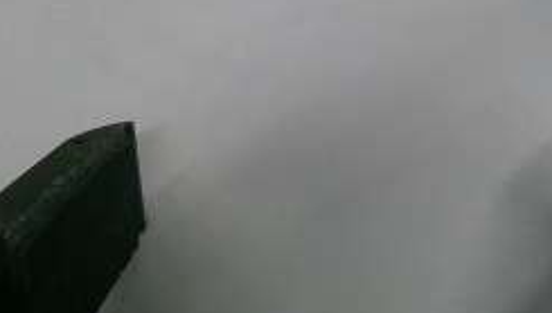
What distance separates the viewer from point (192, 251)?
0.105 meters

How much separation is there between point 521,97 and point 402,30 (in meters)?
0.033

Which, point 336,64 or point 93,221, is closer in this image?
point 93,221

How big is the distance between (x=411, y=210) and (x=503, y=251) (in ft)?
0.066

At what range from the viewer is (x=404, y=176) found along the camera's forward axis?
10.7cm

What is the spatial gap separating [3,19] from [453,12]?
11.9 cm

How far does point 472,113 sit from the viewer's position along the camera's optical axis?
0.111m

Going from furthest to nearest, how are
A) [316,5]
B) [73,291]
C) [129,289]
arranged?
[316,5], [129,289], [73,291]

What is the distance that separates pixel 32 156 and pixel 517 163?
110mm

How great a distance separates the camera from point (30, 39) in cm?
12.9

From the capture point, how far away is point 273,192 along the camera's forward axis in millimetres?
108

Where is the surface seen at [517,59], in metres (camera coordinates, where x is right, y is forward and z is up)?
(0.060, 0.115, 0.024)

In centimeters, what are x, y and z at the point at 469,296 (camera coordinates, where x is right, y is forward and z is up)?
(3.8, 9.7, -2.8)

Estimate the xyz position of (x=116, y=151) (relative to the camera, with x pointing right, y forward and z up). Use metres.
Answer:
(-0.026, 0.083, 0.001)

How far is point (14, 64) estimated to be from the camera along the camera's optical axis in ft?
0.415

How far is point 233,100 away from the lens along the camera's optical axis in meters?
0.118

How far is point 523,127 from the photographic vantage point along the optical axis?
0.108 meters

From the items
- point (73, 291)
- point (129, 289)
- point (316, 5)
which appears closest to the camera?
point (73, 291)

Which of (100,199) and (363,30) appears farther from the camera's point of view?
(363,30)

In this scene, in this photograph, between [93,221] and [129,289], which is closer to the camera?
[93,221]

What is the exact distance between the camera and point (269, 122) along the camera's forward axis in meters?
0.115

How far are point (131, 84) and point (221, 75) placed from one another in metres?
0.022

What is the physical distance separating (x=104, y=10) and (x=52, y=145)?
0.039m
